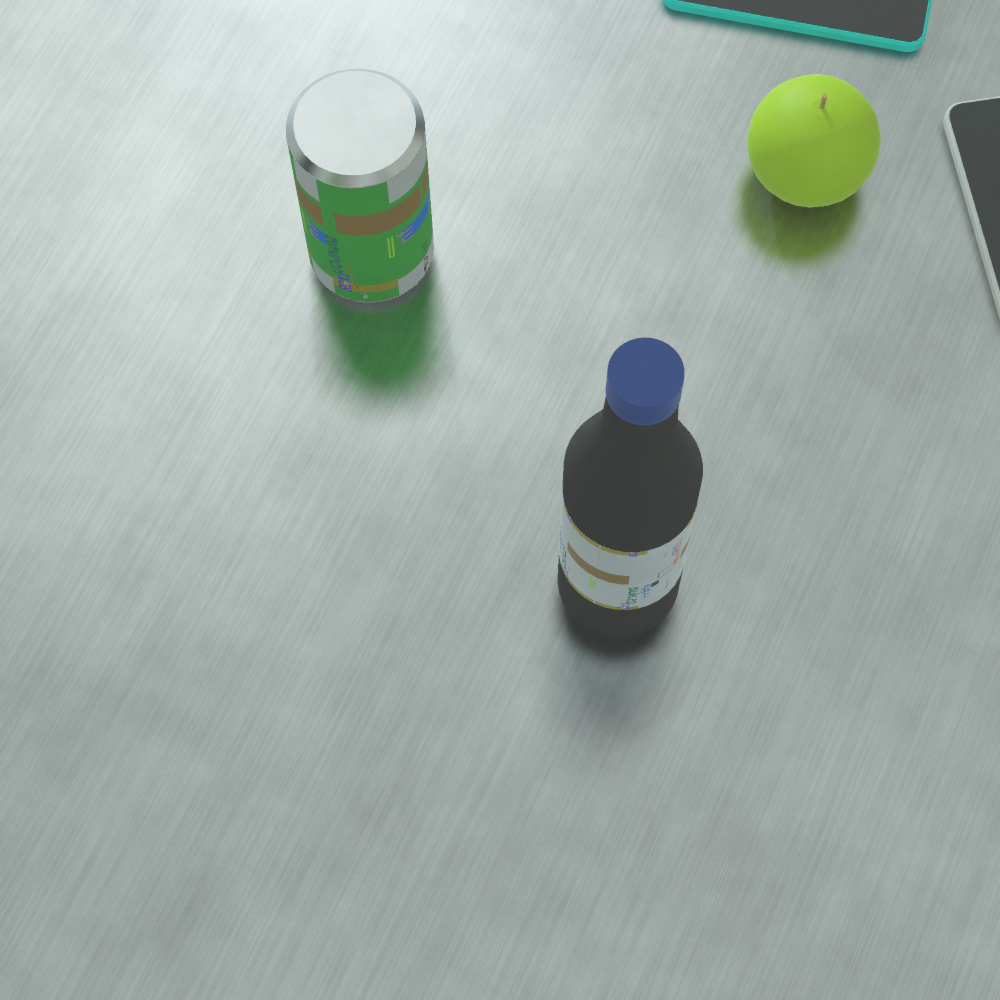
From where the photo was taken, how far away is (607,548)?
883 mm

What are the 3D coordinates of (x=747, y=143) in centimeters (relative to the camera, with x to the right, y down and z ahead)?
(12.9, -18.6, 106.1)

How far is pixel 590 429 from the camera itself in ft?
2.783

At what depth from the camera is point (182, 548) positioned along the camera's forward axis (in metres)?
1.007

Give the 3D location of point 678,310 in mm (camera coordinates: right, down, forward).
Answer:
(93, -99, 1056)

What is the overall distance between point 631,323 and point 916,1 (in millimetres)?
253

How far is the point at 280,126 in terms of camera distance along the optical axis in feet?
3.614

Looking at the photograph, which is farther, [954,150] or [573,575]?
[954,150]

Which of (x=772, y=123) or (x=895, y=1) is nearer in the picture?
(x=772, y=123)

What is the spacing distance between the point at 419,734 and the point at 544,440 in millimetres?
166

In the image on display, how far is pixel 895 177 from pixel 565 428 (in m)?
0.231

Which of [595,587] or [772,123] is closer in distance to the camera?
[595,587]

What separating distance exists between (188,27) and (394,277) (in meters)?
0.211

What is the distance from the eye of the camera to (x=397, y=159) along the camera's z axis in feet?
3.119

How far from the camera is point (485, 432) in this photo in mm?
1030

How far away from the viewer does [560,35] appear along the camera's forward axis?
112.3cm

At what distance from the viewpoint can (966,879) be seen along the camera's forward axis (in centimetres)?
94.1

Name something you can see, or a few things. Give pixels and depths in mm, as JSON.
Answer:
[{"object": "can", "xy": [362, 183], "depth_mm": 949}]
